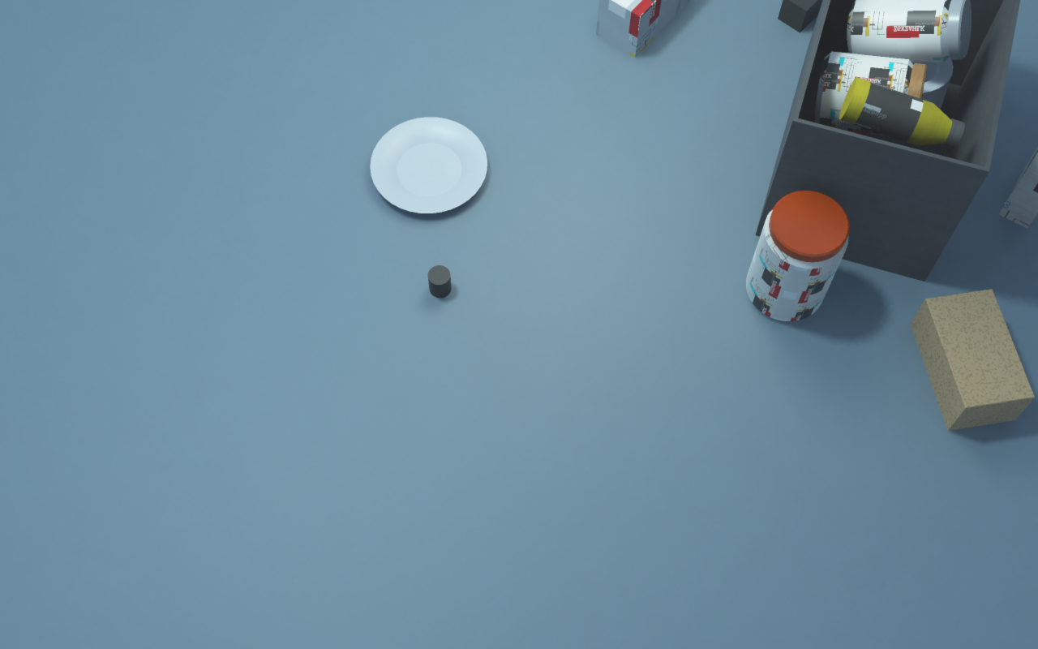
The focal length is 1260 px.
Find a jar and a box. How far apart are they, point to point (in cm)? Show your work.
Jar: pixel (911, 29), depth ≈ 138.2 cm
Box: pixel (971, 359), depth ≈ 133.3 cm
Difference in the image plane ≈ 36.5 cm
Depth difference = 138.2 - 133.3 = 4.9 cm
Distance = √(difference in the image plane² + depth difference²) = √(36.5² + 4.9²) = 36.8 cm
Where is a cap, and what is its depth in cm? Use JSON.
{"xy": [439, 281], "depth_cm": 140.7}
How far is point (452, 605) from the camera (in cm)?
126.6
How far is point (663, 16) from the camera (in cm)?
159.8
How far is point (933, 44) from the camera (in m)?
1.377
